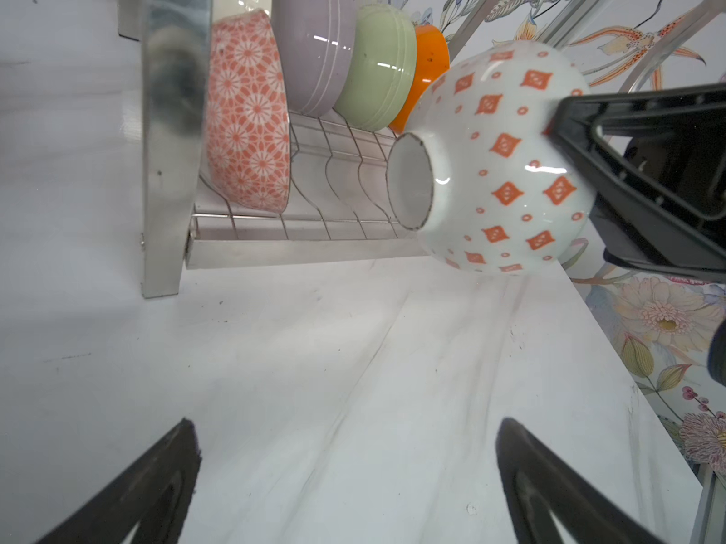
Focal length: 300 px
When the white bowl at pixel (501, 159) and point (425, 65) are compared by camera distance, the farther is point (425, 65).
The front-to-back separation from point (635, 267) back to point (691, 354) is 37.4 cm.
The z-distance from the camera to point (454, 201) is 14.9 cm.
Point (649, 284) lies at a distance from the white bowl at pixel (501, 159) of about 61.7 cm.
Judging by eye, point (433, 239) is 17.1 cm from the camera.
